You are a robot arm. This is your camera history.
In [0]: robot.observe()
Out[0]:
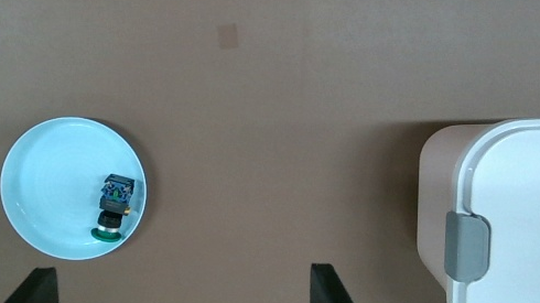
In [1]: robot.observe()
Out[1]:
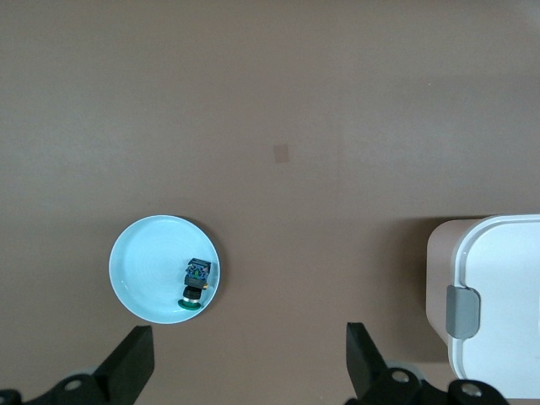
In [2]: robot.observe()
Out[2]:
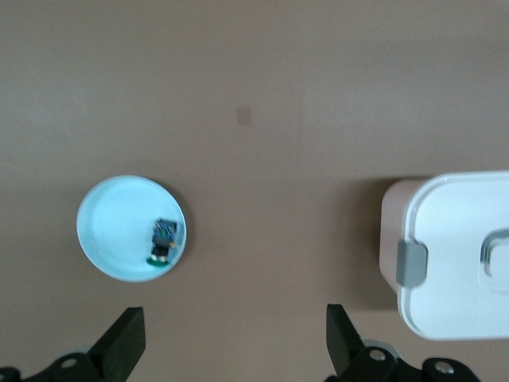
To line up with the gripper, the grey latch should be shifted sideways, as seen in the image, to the left.
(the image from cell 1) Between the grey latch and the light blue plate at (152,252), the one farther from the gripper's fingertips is the light blue plate.
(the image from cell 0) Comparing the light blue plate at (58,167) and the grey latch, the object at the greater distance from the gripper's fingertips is the light blue plate.
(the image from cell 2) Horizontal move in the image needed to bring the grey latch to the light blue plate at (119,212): left.
